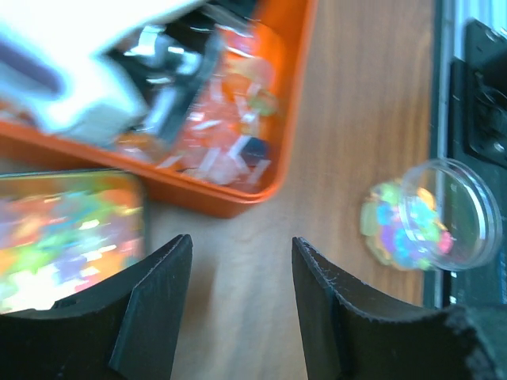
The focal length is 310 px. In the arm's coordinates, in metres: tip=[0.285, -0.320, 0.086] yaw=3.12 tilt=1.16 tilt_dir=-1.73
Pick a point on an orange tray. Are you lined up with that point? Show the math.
Orange tray: pixel (286, 20)
Going straight down, the gripper lands at: (214, 256)
Error right in the picture ≈ 0.049 m
Error up in the picture ≈ 0.200 m
Picture right, in the arm's axes = (cos(yaw), sin(yaw)) = (cos(3.12), sin(3.12)) = (-1.000, 0.022)
Picture up, in the arm's axes = (-sin(yaw), cos(yaw)) = (-0.022, -1.000)
Move = error right × picture right + error up × picture up = 0.049 × (-1.000, 0.022) + 0.200 × (-0.022, -1.000) = (-0.053, -0.199) m
Goal = tip + move = (0.285, -0.320) + (-0.053, -0.199) = (0.232, -0.519) m
Distance to move = √((-0.053)² + (-0.199)²) = 0.206 m
Lined up (within 0.02 m)? 0.206 ≥ 0.02, so no
